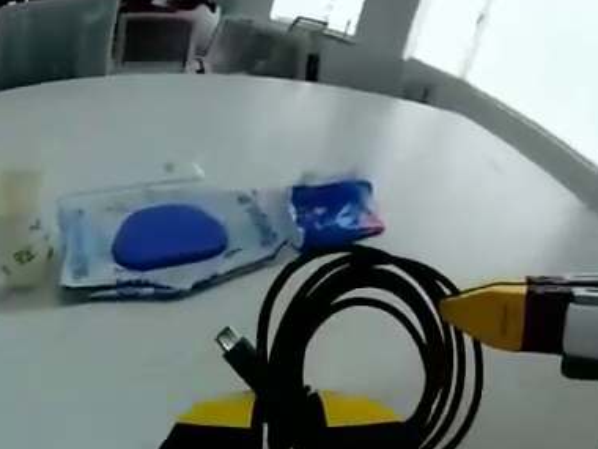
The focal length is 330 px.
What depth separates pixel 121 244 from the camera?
27.5 cm

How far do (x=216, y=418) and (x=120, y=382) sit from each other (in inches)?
6.10

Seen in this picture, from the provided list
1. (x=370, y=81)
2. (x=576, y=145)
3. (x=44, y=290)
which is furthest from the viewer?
(x=370, y=81)

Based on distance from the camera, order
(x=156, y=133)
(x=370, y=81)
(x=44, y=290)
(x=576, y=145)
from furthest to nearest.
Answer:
(x=370, y=81)
(x=576, y=145)
(x=156, y=133)
(x=44, y=290)

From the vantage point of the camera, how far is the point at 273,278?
11.81 inches

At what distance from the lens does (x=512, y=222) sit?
0.515 m

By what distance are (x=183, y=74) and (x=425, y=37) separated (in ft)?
8.381

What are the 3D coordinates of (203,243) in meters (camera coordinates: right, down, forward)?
(-0.088, 0.017, 0.301)

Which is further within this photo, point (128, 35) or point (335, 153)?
point (128, 35)

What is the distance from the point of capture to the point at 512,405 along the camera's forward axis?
22.7cm

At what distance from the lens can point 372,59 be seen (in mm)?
2910

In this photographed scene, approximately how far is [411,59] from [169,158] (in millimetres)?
2811

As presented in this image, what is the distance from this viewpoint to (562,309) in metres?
0.098

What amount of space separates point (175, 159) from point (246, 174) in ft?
0.336

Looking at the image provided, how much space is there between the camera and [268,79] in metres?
0.873

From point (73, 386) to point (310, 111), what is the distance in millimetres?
669

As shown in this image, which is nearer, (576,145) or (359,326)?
(359,326)

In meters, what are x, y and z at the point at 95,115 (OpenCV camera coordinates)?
(-0.380, -0.205, 0.517)

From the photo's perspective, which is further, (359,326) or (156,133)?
(156,133)

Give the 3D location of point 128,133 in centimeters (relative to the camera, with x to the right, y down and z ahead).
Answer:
(-27.6, -14.9, 47.6)

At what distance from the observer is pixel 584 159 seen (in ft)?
4.803

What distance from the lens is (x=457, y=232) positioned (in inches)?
17.20

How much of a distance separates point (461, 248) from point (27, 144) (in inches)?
27.02
